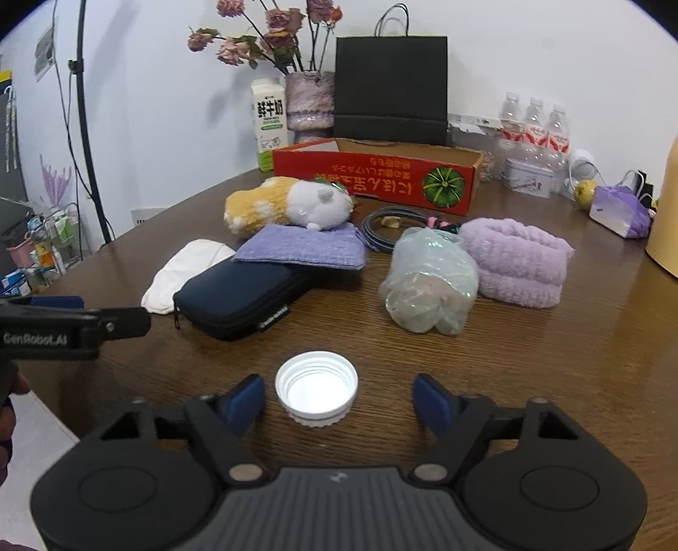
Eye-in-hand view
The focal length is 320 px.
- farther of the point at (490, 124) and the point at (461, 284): the point at (490, 124)
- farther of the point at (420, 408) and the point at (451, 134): the point at (451, 134)
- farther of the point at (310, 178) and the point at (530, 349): the point at (310, 178)
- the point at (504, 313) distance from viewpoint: 221 mm
